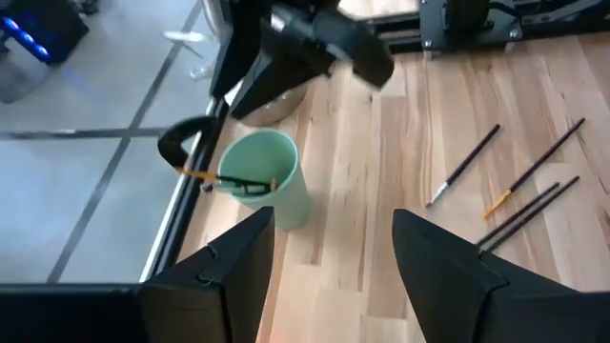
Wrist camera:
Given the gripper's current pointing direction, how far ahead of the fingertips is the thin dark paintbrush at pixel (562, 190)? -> 19.5 centimetres
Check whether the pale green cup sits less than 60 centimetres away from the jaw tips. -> yep
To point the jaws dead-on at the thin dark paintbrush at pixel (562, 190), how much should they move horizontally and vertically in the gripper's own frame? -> right: 25.2 centimetres and down: 6.6 centimetres
